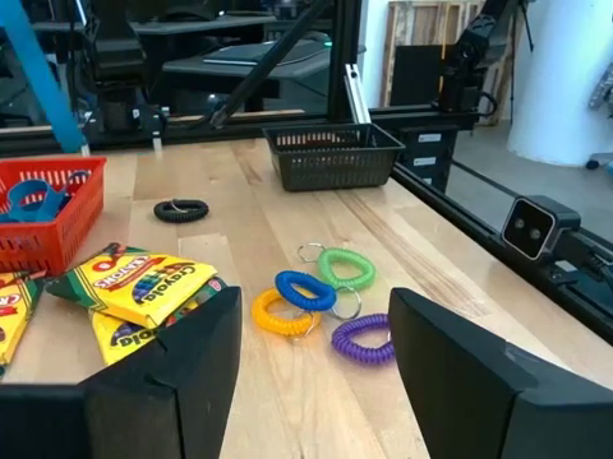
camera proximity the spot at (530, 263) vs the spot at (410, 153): spot at (530, 263)
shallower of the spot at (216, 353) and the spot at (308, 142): spot at (216, 353)
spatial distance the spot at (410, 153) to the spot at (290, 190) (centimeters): 36.5
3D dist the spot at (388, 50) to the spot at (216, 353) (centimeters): 255.4
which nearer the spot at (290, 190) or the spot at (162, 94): spot at (290, 190)
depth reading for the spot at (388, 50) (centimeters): 236.3
